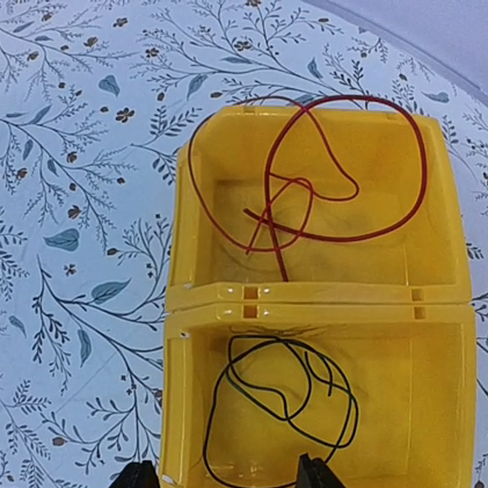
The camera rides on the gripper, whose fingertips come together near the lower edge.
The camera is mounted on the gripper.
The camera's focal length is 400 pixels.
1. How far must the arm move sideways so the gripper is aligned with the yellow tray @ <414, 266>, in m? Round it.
Right: 0.13 m
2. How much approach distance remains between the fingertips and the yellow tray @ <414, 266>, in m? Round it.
0.16 m
